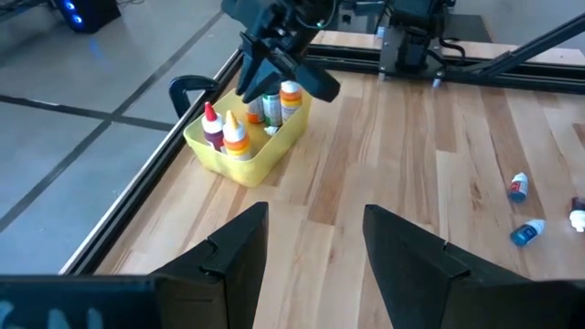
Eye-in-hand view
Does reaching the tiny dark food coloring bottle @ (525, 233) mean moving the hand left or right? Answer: right
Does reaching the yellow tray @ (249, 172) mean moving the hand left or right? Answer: left
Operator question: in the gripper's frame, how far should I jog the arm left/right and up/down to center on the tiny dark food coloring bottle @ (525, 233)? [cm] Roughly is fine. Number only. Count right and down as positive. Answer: 27, 14
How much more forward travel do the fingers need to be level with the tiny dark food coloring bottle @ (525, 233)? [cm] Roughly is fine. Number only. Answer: 21
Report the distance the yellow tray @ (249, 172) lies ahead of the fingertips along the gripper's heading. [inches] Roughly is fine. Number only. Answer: 11
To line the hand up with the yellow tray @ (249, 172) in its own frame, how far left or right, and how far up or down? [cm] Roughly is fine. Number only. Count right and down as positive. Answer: -7, 9
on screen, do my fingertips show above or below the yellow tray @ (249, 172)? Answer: below
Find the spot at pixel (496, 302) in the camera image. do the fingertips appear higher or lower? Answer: higher
